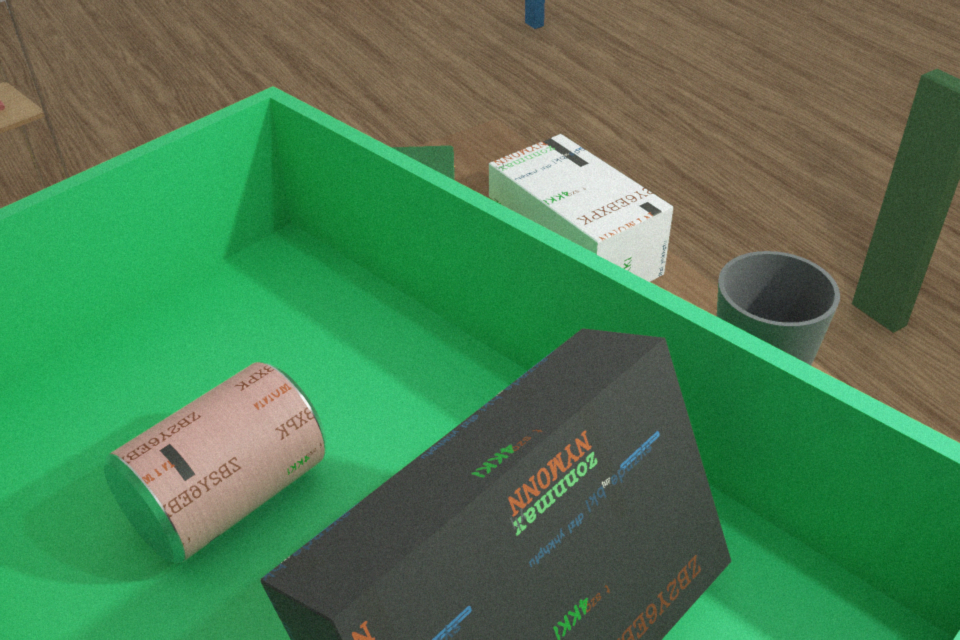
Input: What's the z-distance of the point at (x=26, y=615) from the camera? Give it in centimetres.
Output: Depth: 55.6 cm.
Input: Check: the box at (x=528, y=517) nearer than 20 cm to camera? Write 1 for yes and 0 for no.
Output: 0
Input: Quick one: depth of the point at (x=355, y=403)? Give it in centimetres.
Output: The camera is 67.6 cm from the point at (x=355, y=403).
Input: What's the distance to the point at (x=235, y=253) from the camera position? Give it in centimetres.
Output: Around 80.5 cm.
